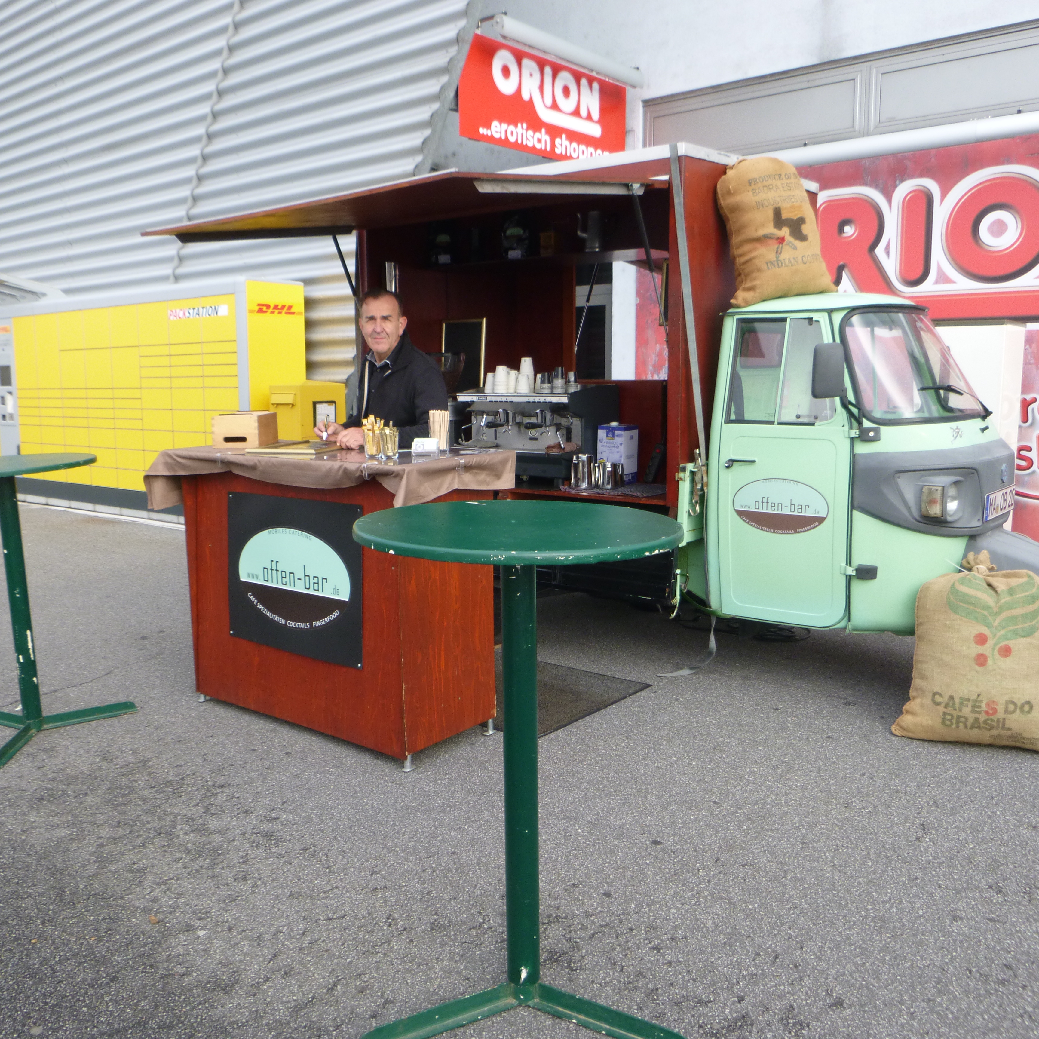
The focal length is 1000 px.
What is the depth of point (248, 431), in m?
4.579
